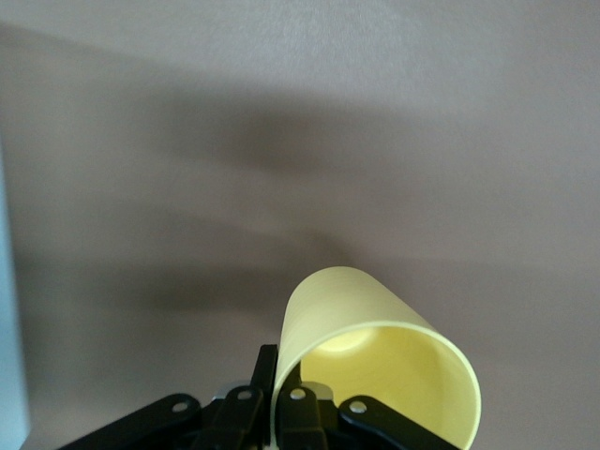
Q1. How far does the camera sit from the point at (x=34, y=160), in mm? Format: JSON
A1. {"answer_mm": 202}

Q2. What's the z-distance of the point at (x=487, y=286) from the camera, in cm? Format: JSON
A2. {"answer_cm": 23.7}

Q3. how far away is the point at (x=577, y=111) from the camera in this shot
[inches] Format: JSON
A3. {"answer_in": 7.7}

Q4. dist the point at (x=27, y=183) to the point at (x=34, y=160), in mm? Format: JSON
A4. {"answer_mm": 15}

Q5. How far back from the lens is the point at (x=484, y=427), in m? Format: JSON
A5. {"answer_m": 0.288}

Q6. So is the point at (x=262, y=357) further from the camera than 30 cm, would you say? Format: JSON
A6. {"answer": false}

